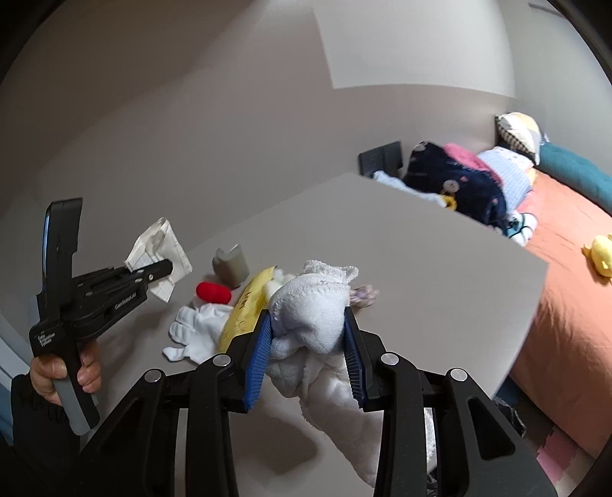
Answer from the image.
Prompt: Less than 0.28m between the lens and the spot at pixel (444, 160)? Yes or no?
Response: no

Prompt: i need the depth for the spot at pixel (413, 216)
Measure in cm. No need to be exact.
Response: 37

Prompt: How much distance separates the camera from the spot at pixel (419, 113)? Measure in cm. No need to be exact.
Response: 60

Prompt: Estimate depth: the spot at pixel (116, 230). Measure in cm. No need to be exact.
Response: 34

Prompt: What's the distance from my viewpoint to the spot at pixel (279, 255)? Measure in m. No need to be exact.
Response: 0.37

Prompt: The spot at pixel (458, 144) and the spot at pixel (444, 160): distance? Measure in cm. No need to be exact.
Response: 50

